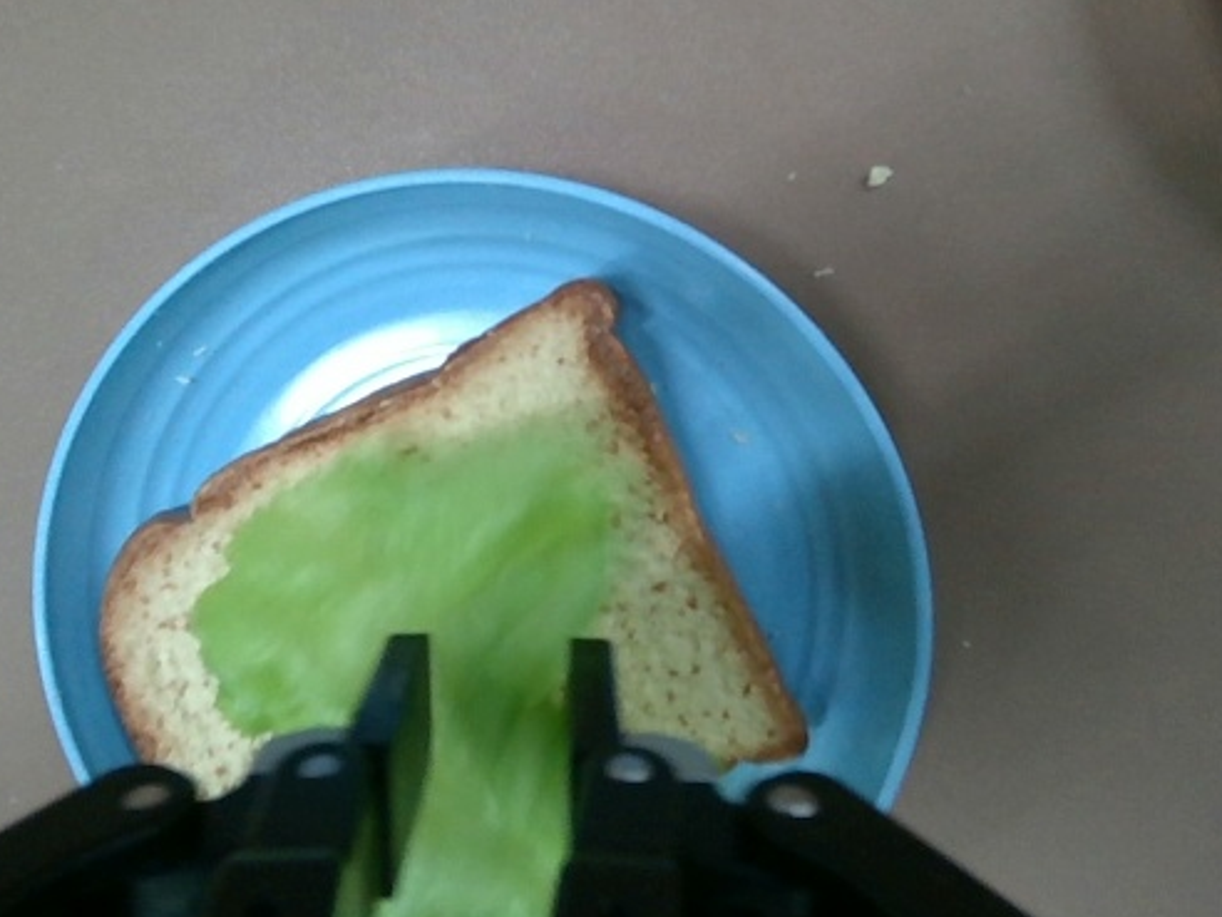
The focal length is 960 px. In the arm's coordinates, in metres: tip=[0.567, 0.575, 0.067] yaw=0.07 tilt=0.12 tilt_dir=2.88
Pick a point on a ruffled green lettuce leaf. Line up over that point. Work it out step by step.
Ruffled green lettuce leaf: at (423, 565)
Going straight down, the gripper lands at: (529, 626)
Error right in the image ≈ -0.022 m
Error up in the image ≈ 0.012 m
Image right, in the arm's axes = (cos(yaw), sin(yaw)) = (cos(0.07), sin(0.07)) = (0.998, 0.070)
Image up, in the arm's axes = (-sin(yaw), cos(yaw)) = (-0.070, 0.998)
Move = error right × image right + error up × image up = -0.022 × (0.998, 0.070) + 0.012 × (-0.070, 0.998) = (-0.023, 0.010) m
Goal = tip + move = (0.567, 0.575) + (-0.023, 0.010) = (0.544, 0.585) m
Distance to move = √((-0.023)² + 0.010²) = 0.025 m
Lined up already (within 0.02 m)? 0.025 ≥ 0.02, so no
